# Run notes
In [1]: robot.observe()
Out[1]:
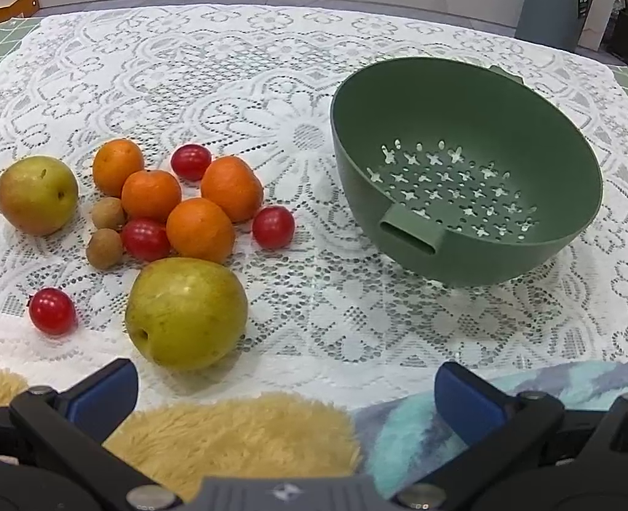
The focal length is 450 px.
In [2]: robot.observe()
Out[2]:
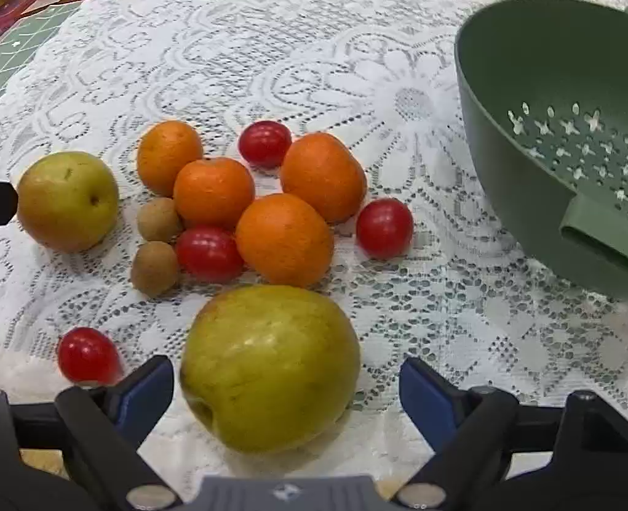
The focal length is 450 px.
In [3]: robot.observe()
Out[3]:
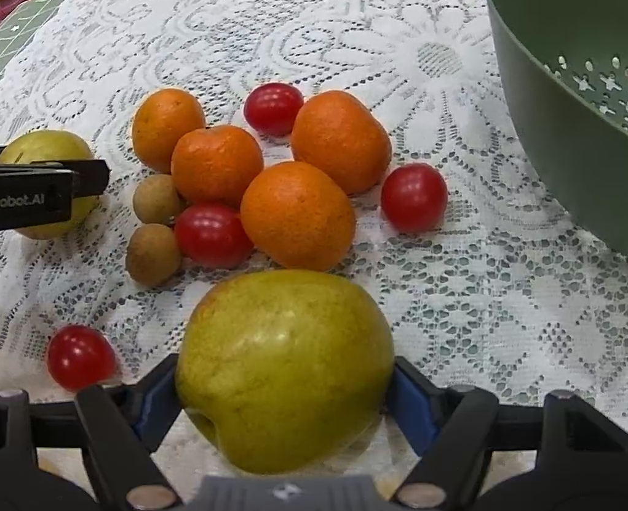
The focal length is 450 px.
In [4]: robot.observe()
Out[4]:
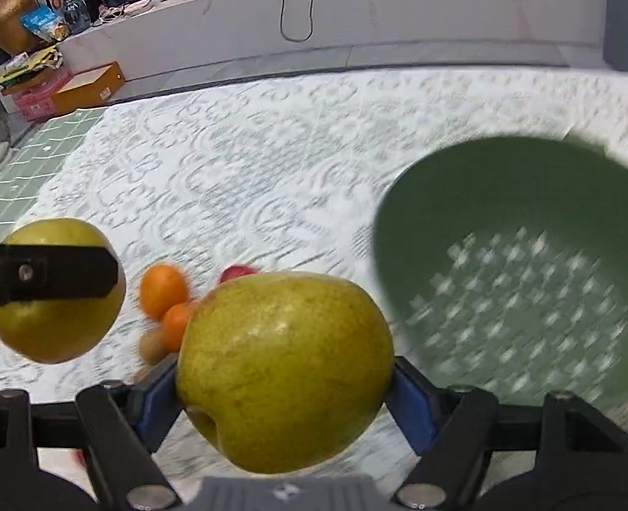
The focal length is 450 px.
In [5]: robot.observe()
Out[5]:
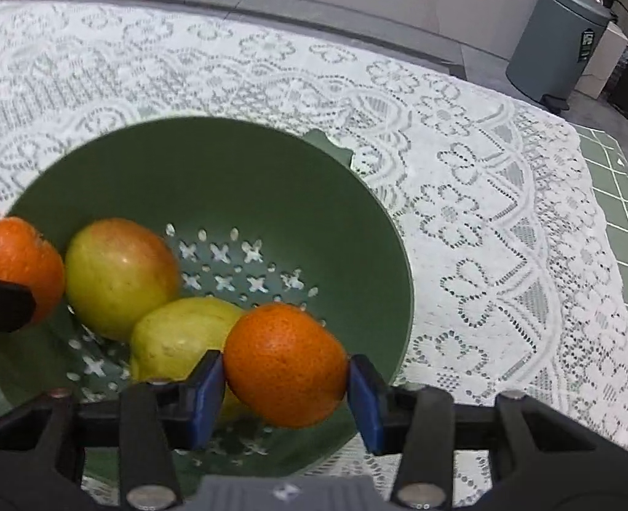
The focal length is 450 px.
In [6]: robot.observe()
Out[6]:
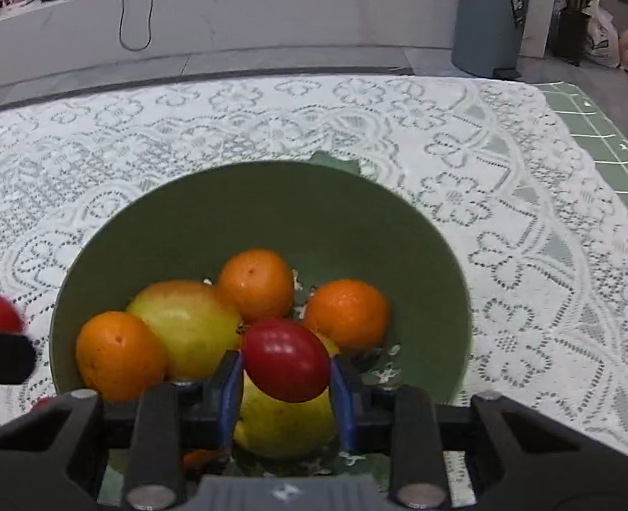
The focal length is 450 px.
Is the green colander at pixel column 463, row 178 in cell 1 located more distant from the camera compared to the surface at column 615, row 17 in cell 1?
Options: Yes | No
No
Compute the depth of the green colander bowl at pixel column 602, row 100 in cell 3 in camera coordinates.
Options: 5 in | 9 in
9 in
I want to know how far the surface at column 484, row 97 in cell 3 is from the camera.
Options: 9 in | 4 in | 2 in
9 in
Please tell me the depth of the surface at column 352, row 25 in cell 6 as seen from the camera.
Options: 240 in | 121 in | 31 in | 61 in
61 in
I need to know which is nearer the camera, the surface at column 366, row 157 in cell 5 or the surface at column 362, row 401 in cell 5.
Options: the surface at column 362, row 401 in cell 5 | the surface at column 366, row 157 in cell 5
the surface at column 362, row 401 in cell 5
